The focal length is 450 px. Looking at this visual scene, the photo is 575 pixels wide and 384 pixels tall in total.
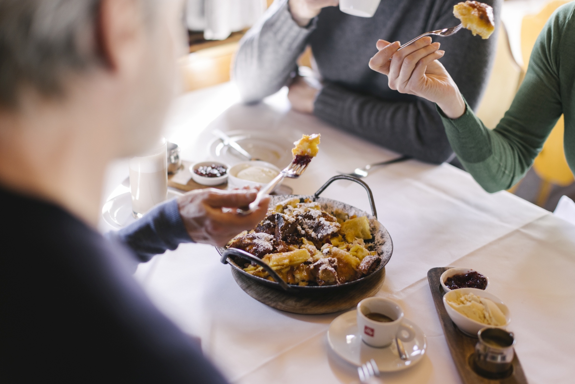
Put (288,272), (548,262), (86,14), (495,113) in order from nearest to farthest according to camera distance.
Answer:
(86,14) → (288,272) → (548,262) → (495,113)

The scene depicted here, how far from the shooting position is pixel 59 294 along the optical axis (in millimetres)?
447

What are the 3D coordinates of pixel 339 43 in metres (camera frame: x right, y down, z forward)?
(0.22, -0.62, 1.85)

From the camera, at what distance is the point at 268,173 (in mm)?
1347

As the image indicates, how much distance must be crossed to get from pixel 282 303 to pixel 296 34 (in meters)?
1.20

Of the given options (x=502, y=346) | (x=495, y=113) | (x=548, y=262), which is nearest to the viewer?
(x=502, y=346)

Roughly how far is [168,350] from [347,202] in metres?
0.90

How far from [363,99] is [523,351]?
1.09 metres

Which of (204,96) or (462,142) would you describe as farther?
(204,96)

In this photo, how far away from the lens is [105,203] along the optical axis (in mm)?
1261

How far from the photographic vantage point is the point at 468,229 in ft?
4.10

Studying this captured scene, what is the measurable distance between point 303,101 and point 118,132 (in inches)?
55.4

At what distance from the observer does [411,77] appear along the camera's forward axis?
1.18 m

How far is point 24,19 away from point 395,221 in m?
1.05

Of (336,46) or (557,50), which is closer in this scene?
(557,50)

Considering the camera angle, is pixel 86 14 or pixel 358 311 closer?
pixel 86 14

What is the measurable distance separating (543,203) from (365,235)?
2.18 m

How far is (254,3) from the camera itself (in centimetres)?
330

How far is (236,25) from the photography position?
3.30m

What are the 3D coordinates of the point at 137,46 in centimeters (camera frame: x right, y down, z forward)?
(-17, -16, 49)

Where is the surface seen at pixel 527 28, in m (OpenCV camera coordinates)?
(1.28, -0.87, 2.38)

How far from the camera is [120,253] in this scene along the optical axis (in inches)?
30.9

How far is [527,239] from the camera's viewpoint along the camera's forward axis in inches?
47.5
